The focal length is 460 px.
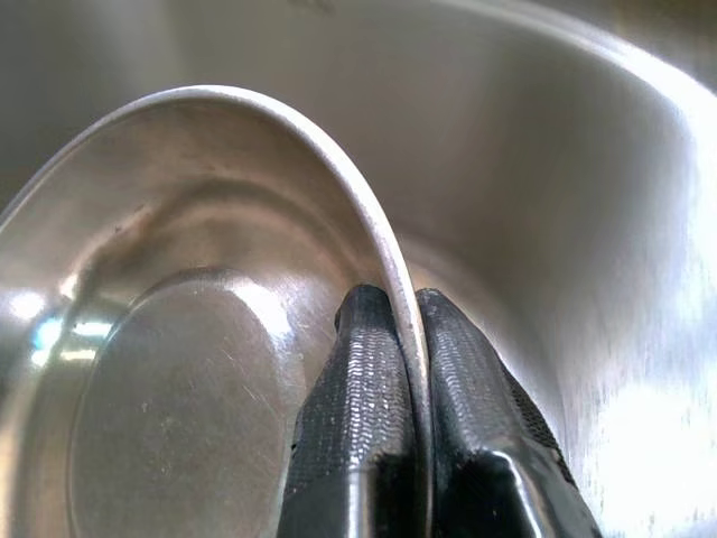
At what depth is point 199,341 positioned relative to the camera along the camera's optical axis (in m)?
0.146

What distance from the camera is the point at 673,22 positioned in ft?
0.754

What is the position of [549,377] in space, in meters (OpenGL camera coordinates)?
(0.111, -0.065, -0.264)

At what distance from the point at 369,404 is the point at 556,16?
24.4cm

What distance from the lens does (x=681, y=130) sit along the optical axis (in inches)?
7.18

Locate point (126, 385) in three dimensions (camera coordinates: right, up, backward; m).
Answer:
(-0.081, -0.042, -0.159)

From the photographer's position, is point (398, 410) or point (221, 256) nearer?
point (398, 410)

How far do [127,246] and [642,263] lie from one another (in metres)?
0.210

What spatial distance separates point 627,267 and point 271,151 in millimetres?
166

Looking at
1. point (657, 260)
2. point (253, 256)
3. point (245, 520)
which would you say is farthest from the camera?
point (657, 260)

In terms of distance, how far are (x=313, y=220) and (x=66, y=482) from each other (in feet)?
0.416

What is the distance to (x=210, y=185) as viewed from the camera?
0.152 m

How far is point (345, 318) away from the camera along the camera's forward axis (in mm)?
80

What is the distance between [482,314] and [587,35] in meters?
0.181

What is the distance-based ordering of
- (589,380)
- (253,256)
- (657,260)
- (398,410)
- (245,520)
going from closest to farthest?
1. (398,410)
2. (245,520)
3. (253,256)
4. (657,260)
5. (589,380)

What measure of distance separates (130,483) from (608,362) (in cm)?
20.3

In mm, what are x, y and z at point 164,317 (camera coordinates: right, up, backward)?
(-68, -18, -159)

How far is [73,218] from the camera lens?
167 mm

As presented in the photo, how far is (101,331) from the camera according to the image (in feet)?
0.567

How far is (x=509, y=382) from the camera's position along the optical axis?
67 millimetres

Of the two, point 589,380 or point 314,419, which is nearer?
point 314,419

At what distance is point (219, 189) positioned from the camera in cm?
15.1

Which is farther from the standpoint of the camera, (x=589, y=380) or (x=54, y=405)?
(x=589, y=380)
